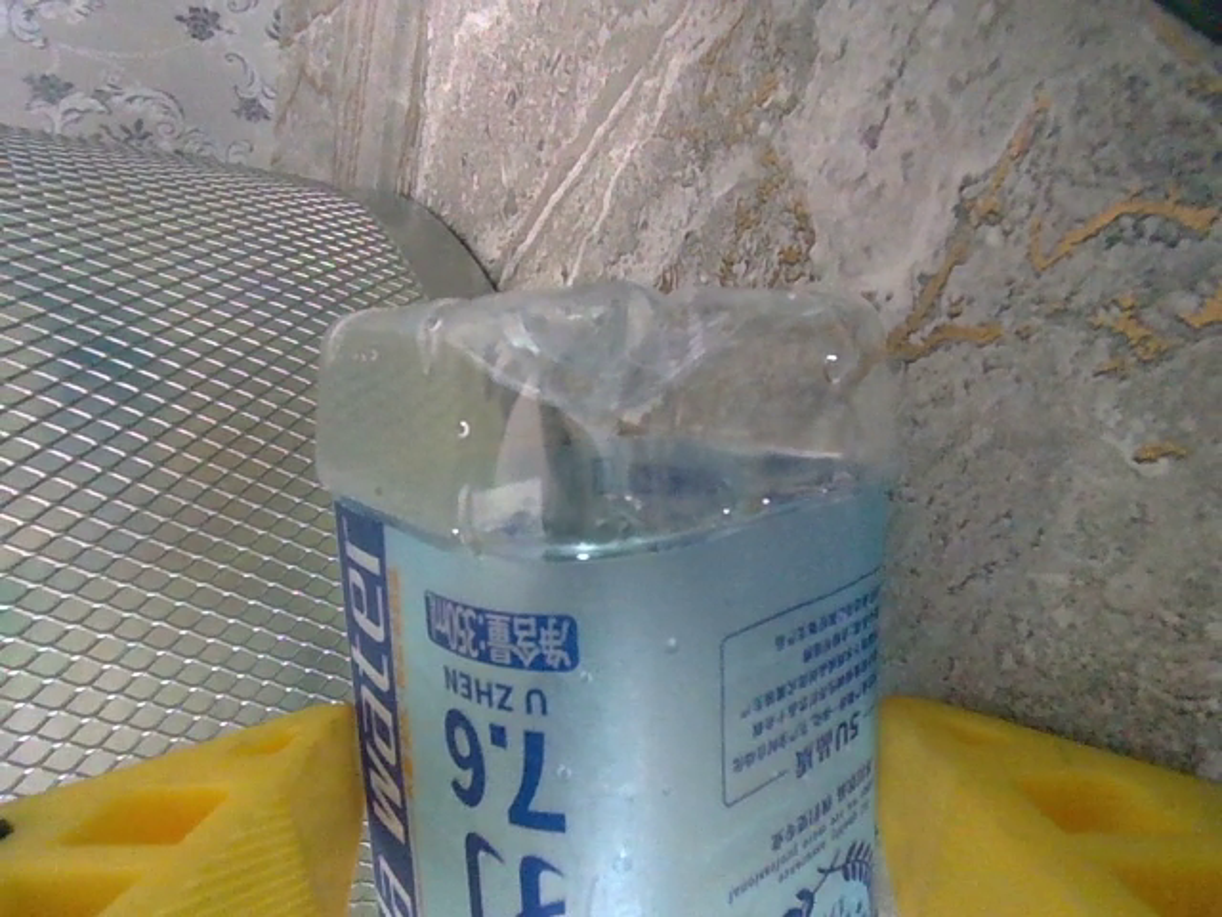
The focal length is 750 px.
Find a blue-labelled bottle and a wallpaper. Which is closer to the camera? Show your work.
Blue-labelled bottle: at (608, 491), depth ≈ 7.3 cm
Wallpaper: at (149, 75), depth ≈ 26.8 cm
Compare the depths: 7.3 < 26.8
Answer: blue-labelled bottle
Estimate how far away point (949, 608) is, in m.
0.09
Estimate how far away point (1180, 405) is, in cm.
6.9
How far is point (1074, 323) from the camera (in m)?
0.07
